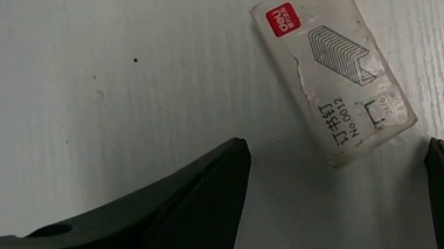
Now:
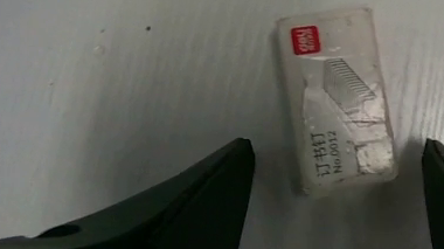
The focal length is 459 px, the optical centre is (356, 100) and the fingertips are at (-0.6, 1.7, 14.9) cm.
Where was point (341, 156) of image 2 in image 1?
[354, 119]
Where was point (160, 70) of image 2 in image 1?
[160, 95]
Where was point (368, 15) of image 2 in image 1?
out of view
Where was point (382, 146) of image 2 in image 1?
[391, 97]
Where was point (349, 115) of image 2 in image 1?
[349, 77]
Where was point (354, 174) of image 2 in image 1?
[372, 132]
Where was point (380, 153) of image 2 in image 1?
[391, 104]
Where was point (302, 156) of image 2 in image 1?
[317, 133]
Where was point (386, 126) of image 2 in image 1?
[388, 76]
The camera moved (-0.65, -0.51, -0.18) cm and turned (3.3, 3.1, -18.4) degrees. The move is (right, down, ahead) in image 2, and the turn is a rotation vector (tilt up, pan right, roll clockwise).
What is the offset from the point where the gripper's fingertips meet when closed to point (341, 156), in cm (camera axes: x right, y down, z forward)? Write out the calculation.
Match in image 1: (354, 119)
Lens distortion: small
Corrected for the turn = (354, 119) rotated by (-3.3, -3.1, 18.4) degrees = (319, 140)
Parallax in x = 319 - 341 = -22 px
Pixels from centre = 319 - 356 = -37 px
Depth = (focal length · move right - pixels from centre · move ahead) / parallax = (459 · (-0.65) - (-37) · (-0.18)) / (-22) = (-298.35 - 6.66) / (-22) = -305.01 / (-22) = 13.9 cm
Right of the camera = (x - centre x) · depth / focal length = (341 - 356) · 13.9 / 459 = -0.5 cm
Down from the camera = (y - centre y) · depth / focal length = (156 - 100) · 13.9 / 459 = 1.7 cm
Offset = (right, down, depth) - fingertips = (-0.5, 1.7, 13.9) - (-0.6, 1.7, 14.9) = (0.1, 0.0, -1.0) cm
If I closed now, would that point be between the fingertips? yes
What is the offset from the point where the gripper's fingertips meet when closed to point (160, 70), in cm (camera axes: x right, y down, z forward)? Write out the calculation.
Match in image 1: (160, 95)
Lens distortion: small
Corrected for the turn = (160, 95) rotated by (-3.3, -3.1, 18.4) degrees = (139, 54)
Parallax in x = 139 - 160 = -21 px
Pixels from centre = 139 - 356 = -217 px
Depth = (focal length · move right - pixels from centre · move ahead) / parallax = (459 · (-0.65) - (-217) · (-0.18)) / (-21) = (-298.35 - 39.06) / (-21) = -337.41 / (-21) = 16.1 cm
Right of the camera = (x - centre x) · depth / focal length = (160 - 356) · 16.1 / 459 = -6.9 cm
Down from the camera = (y - centre y) · depth / focal length = (70 - 100) · 16.1 / 459 = -1.1 cm
Offset = (right, down, depth) - fingertips = (-6.9, -1.1, 16.1) - (-0.6, 1.7, 14.9) = (-6.3, -2.8, 1.2) cm
If I closed now, would that point be between the fingertips? no
